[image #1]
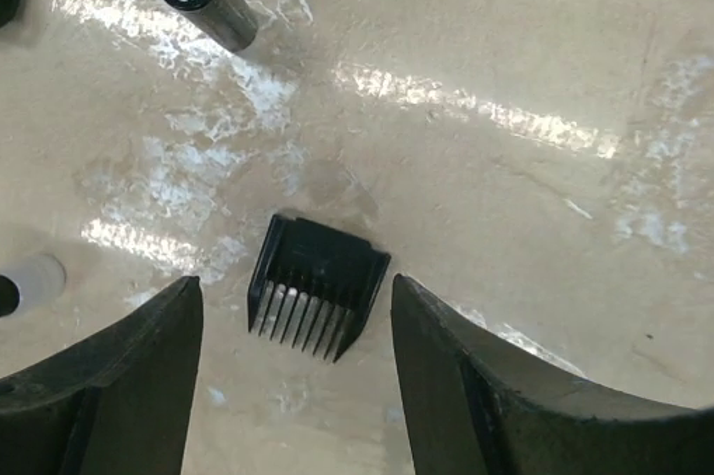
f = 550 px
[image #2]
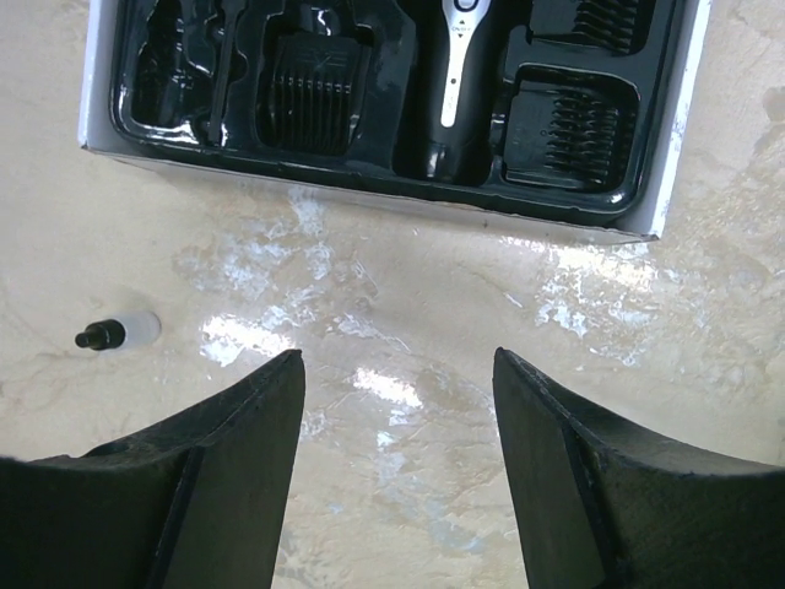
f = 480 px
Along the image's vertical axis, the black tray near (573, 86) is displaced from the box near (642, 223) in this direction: up.
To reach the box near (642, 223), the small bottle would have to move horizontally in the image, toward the right.
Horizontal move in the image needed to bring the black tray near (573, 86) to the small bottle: left.
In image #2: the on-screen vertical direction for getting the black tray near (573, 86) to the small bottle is down
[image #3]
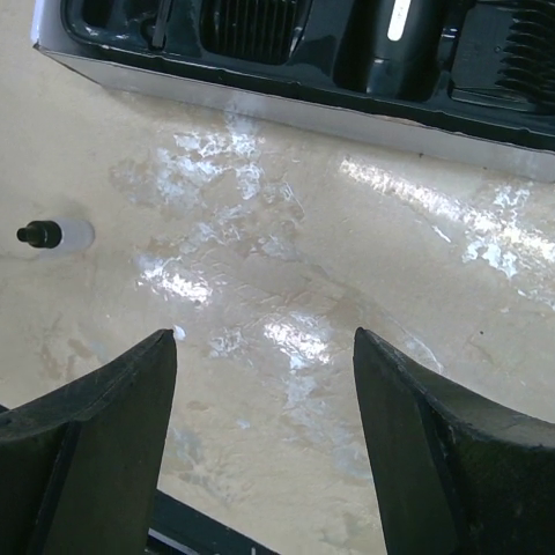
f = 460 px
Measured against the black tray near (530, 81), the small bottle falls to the left in the image.
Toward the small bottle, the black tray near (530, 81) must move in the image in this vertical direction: down.
